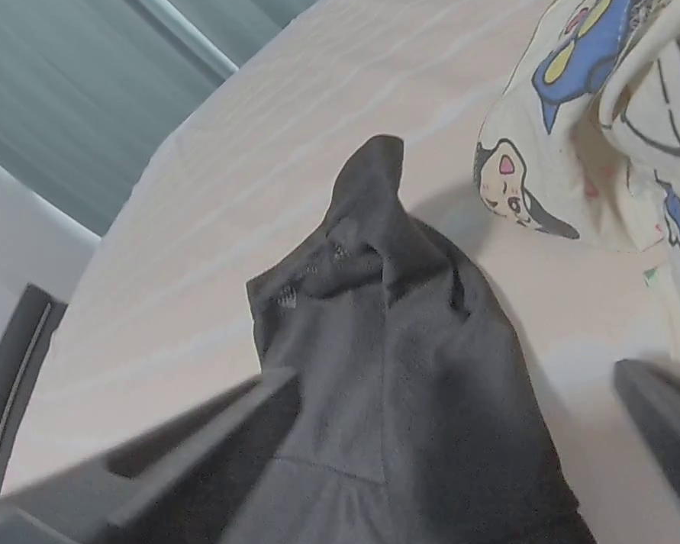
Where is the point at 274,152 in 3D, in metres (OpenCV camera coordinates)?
(-0.068, -0.115, 0.389)

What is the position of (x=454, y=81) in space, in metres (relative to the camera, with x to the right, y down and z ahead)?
(0.068, -0.117, 0.218)

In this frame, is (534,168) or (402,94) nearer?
(534,168)

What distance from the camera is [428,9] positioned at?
0.309 meters

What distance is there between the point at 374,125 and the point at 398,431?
0.681 ft

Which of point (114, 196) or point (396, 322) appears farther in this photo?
point (114, 196)

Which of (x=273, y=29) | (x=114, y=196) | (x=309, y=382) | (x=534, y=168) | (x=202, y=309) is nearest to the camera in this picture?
(x=534, y=168)

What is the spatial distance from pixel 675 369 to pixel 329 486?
119mm

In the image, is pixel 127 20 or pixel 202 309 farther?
pixel 127 20

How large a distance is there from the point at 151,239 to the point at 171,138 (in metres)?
0.760

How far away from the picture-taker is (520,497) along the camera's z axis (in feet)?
0.286

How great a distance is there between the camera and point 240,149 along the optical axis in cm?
49.7

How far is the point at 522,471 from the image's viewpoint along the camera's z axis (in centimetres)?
9.1

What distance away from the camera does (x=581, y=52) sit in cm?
7.4

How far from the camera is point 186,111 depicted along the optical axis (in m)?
1.572

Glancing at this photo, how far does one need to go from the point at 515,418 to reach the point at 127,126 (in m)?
1.997

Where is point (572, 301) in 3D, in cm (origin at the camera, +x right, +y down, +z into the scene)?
(7.1, 1.2, 11.1)

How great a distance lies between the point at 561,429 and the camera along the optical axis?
0.100 metres

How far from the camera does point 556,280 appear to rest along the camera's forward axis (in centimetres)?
11.8

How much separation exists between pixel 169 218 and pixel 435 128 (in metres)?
0.498

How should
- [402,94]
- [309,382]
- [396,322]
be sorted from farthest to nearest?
[402,94], [309,382], [396,322]

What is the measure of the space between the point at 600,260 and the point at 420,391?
70 millimetres

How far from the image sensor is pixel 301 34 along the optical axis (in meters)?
0.674
